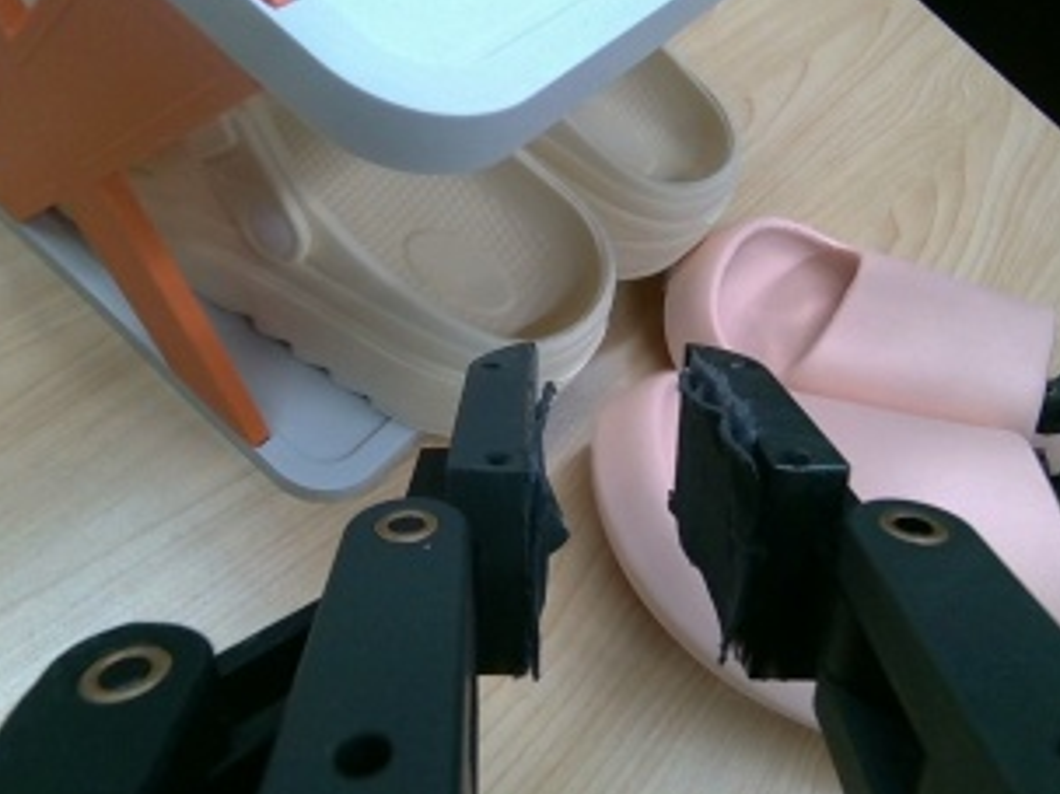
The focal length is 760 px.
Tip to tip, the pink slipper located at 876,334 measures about 13.6cm.
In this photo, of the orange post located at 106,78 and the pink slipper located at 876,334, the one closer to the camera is the orange post.
